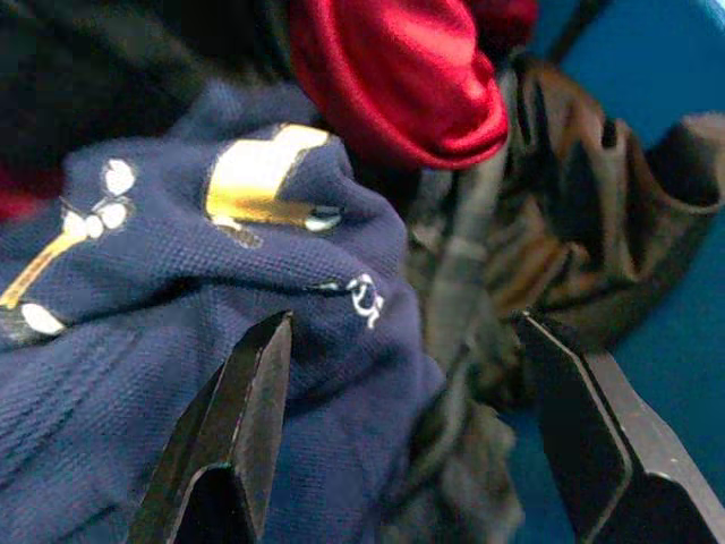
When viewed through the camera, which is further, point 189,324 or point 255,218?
point 255,218

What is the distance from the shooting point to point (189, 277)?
10.9 centimetres

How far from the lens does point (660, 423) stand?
0.072 meters

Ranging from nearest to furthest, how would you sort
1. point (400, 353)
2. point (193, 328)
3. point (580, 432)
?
point (580, 432) → point (193, 328) → point (400, 353)

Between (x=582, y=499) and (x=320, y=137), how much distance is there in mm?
108

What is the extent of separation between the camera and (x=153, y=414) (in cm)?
9.8

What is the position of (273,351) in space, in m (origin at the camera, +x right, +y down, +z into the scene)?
(-0.018, 0.017, 0.092)

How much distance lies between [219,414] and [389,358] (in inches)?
2.76

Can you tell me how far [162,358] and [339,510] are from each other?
0.060 m

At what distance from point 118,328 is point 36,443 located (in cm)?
2.6

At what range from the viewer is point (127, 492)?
96 mm

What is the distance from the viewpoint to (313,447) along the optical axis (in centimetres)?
12.7

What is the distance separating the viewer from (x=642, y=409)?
2.94 inches

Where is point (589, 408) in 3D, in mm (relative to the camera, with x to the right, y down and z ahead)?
(39, 24, 79)

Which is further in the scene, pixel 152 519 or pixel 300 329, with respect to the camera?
pixel 300 329

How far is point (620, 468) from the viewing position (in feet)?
0.226

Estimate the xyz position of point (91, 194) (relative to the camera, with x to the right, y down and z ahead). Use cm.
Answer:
(-6.8, -1.8, 11.6)

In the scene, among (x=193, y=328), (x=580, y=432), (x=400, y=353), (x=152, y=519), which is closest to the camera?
(x=152, y=519)

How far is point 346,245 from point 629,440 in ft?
0.302

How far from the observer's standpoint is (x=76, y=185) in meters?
0.115

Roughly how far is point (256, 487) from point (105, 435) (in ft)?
0.129

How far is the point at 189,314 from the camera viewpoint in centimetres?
11.1

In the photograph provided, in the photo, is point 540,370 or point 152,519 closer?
point 152,519
